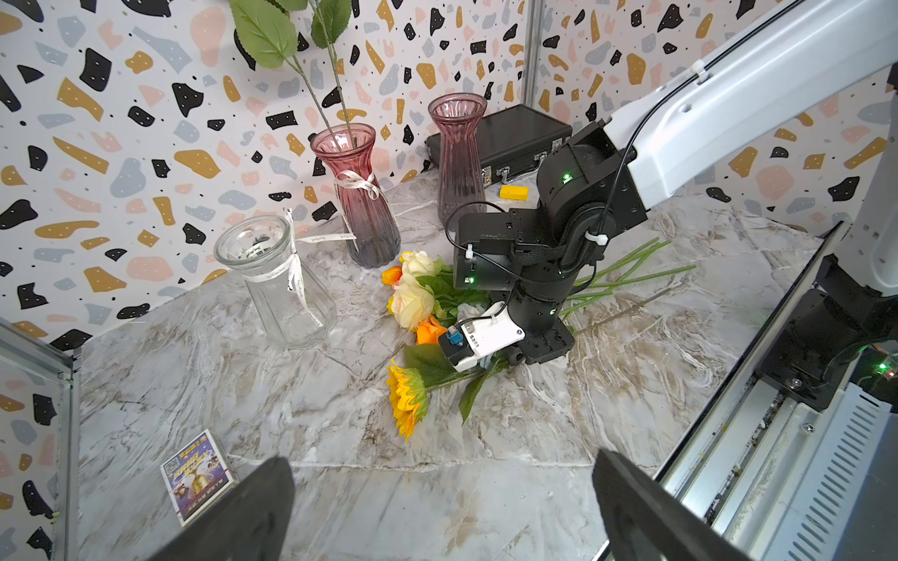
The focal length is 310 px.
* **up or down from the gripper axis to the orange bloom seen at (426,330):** down
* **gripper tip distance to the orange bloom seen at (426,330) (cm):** 34.7
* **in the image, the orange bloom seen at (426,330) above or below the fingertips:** above
